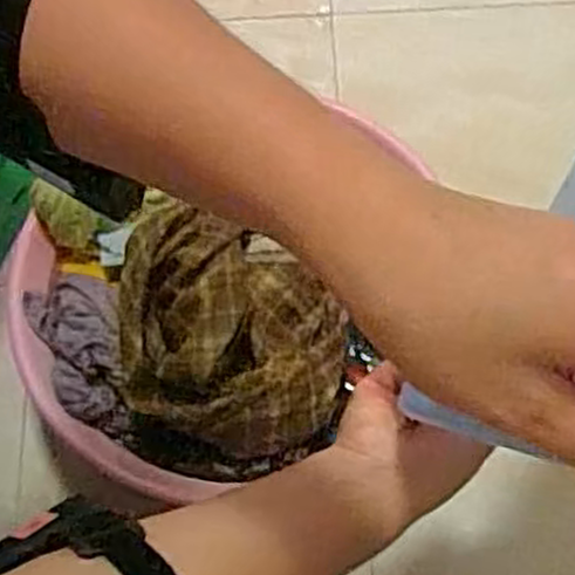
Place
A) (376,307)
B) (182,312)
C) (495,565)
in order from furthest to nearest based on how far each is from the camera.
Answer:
(495,565) → (182,312) → (376,307)

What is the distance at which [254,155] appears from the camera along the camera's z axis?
10.73 inches

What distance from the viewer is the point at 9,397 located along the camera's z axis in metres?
0.800

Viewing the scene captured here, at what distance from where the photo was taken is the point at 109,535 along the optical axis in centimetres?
39.7

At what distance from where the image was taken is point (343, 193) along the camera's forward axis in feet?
0.854

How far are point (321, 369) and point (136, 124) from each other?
1.323 ft

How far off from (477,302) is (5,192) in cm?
64.7

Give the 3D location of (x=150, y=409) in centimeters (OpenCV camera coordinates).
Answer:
(-9.8, 8.7, 64.4)

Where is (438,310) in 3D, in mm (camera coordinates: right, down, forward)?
(41, 7, 251)

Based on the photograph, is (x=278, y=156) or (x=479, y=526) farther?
(x=479, y=526)

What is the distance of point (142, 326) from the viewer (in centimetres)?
64.1

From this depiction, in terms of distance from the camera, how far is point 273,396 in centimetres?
64.2

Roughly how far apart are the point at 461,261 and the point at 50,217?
1.757 feet

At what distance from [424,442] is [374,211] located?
0.272 meters

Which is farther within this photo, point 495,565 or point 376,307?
point 495,565

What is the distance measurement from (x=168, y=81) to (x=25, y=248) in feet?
1.563

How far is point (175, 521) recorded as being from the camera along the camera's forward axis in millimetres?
415

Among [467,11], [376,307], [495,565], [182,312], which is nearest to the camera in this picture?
[376,307]

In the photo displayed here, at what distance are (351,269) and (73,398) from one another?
45.7 cm

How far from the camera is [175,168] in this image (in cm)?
28.4

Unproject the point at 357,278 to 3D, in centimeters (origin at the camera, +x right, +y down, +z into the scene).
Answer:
(1.9, -0.2, 26.0)

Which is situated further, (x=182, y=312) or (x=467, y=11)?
(x=467, y=11)

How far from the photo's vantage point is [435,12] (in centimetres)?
99.6
